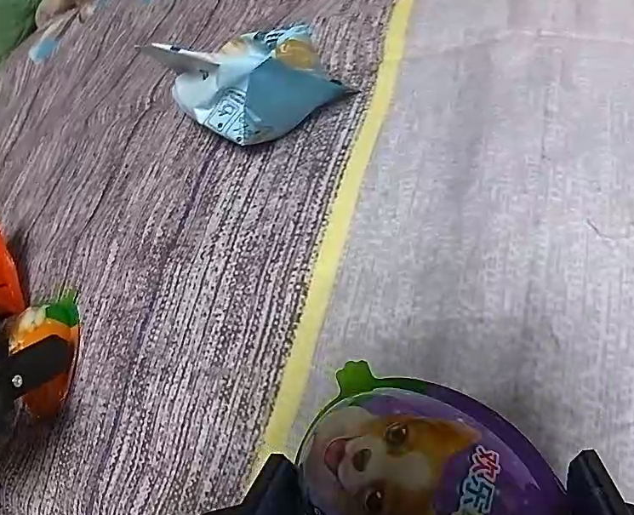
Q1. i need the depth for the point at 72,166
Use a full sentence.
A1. In camera coordinates, the point at 72,166 has a depth of 353 mm.

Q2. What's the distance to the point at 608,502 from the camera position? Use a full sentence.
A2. The distance from the camera to the point at 608,502 is 78 mm.

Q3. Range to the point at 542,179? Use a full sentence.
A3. The point at 542,179 has a depth from the camera of 173 mm.

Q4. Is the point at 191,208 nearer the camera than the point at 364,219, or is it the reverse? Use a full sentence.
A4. Weighing the point at 191,208 against the point at 364,219 for camera distance, the nearer is the point at 364,219.

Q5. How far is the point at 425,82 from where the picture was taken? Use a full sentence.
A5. Relative to the camera, the point at 425,82 sits at a depth of 225 mm.

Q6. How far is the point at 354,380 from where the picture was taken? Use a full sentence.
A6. The distance between the lens and the point at 354,380 is 123 mm.

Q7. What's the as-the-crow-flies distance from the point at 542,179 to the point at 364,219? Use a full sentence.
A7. The actual distance between the point at 542,179 and the point at 364,219 is close to 69 mm.

